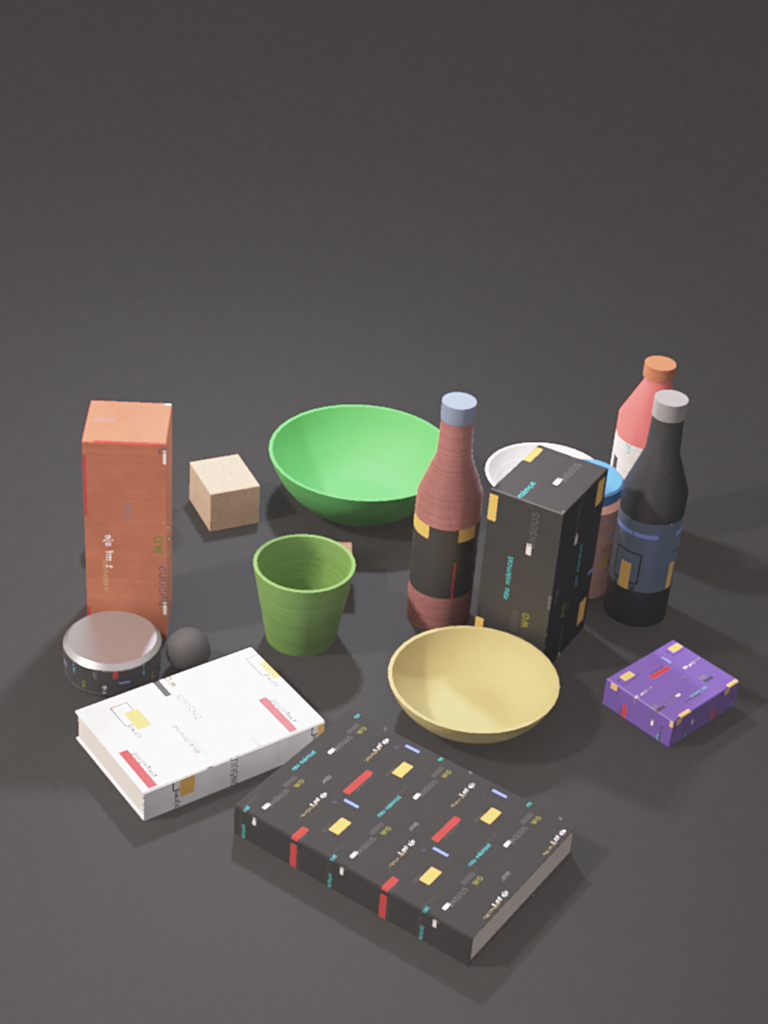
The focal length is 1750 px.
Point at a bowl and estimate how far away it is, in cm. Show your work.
Location: (473, 683)
Opposite edges: (388, 675), (557, 694)
Apparent span = sqrt((557 - 388)^2 + (694 - 675)^2) = 170 px
Actual span: about 14.6 cm
Distance from the camera = focal length * actual span / apparent span = 1750 * 14.6 / 170 = 150.3 cm
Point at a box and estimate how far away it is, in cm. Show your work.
Location: (129, 509)
Opposite edges: (127, 402), (127, 611)
Apparent span = 611 - 402 = 209 px
Actual span: about 18.9 cm
Distance from the camera = focal length * actual span / apparent span = 1750 * 18.9 / 209 = 158.3 cm
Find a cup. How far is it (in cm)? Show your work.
Location: (299, 610)
Opposite edges: (304, 535), (304, 655)
Apparent span = 655 - 535 = 120 px
Actual span: about 11.1 cm
Distance from the camera = focal length * actual span / apparent span = 1750 * 11.1 / 120 = 161.9 cm
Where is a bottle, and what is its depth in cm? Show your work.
Location: (650, 520)
Opposite edges: (620, 502), (684, 514)
Apparent span = sqrt((684 - 620)^2 + (514 - 502)^2) = 65 px
Actual span: about 5.9 cm
Distance from the camera = focal length * actual span / apparent span = 1750 * 5.9 / 65 = 158.8 cm
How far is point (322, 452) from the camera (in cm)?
183.7
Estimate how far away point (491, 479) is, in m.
1.805
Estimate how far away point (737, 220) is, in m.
2.497
